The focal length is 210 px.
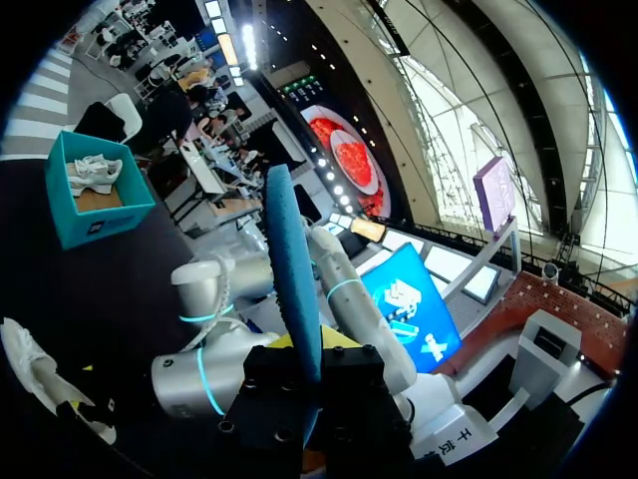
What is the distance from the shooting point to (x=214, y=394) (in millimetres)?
172

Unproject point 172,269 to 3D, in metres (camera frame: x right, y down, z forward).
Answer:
(-0.571, 0.100, 0.693)

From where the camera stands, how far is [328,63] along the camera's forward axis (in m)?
4.98

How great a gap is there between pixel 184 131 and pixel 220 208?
131.5 cm

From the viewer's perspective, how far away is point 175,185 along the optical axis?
87.25 inches

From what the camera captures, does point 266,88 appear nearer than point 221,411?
No

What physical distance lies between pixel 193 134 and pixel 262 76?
564.5 cm

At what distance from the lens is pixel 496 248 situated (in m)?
1.66

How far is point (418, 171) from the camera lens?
545.4cm

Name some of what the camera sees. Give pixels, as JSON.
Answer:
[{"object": "insole", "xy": [294, 280]}]

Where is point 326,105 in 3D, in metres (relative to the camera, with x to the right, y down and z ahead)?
(0.323, -4.699, 6.007)

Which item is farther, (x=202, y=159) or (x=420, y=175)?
(x=420, y=175)

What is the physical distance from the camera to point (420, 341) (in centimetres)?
133.1

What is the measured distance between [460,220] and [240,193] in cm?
545.7

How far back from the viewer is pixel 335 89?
19.075ft

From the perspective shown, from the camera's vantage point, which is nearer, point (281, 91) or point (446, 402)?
point (446, 402)

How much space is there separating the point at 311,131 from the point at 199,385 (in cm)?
707.7

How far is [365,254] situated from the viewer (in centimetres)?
574.3
